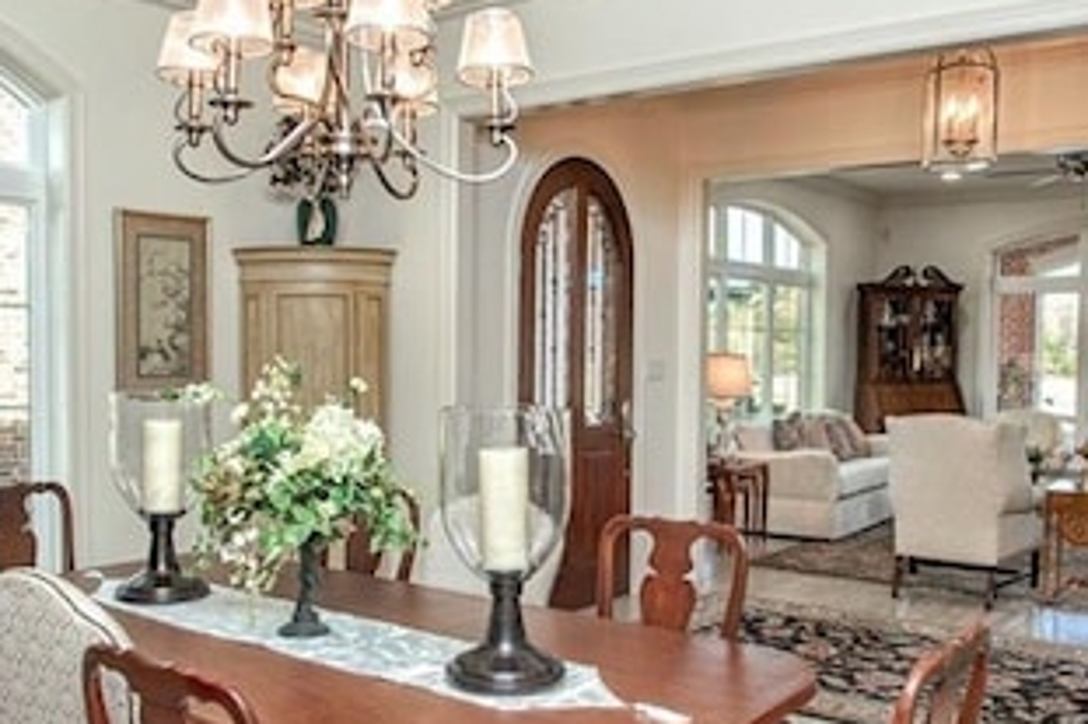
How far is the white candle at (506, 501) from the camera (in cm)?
219.5
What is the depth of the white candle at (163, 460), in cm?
298.6
